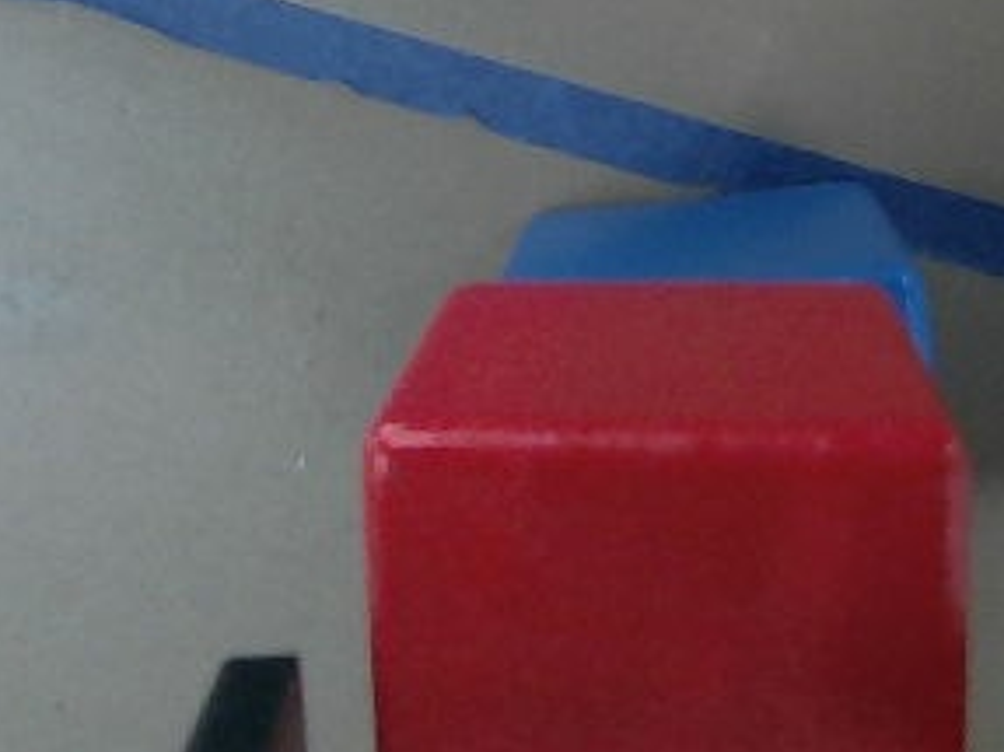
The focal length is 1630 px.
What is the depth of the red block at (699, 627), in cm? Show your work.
Actual size ~ 4.8 cm
Endpoints: (372, 627), (963, 627)
Apparent size = 963 - 372 = 591 px
Distance = focal length * actual size / apparent size = 1630 * 4.8 / 591 = 13.2 cm
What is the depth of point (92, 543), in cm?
24.5
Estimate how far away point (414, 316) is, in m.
0.234
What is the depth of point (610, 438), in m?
0.133
